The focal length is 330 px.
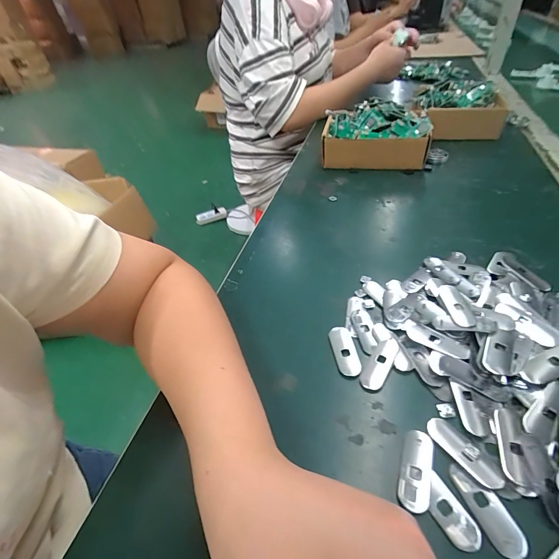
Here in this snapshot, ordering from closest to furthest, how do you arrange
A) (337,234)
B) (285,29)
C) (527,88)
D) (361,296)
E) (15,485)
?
(15,485) → (361,296) → (337,234) → (285,29) → (527,88)

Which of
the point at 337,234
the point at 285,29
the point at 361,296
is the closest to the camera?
the point at 361,296

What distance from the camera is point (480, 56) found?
3.240ft

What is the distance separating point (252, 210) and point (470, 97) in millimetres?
1175

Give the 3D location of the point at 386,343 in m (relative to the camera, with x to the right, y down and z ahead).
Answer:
(0.094, 0.056, 0.286)

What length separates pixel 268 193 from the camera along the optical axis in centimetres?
93.8

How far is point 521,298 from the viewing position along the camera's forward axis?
0.292m

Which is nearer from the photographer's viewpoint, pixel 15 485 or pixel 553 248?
pixel 15 485

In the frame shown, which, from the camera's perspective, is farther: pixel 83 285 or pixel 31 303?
pixel 83 285

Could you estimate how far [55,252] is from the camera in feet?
0.678

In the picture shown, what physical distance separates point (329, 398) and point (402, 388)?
5.8 cm

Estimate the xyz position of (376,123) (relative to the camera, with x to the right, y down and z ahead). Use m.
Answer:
(0.151, -0.243, 0.508)

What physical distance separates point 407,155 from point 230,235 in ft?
4.224

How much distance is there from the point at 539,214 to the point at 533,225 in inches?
1.18

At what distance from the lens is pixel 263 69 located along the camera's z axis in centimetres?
69.0

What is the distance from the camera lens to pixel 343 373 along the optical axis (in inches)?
10.68

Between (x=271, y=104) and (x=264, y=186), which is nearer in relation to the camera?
(x=271, y=104)

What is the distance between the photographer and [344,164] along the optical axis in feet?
1.788

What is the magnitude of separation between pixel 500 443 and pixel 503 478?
0.021 m

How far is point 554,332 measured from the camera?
0.266 meters

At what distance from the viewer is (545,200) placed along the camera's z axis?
1.401 feet

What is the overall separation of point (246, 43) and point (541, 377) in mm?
760

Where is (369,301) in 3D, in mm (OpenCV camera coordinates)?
(90, 22, 325)
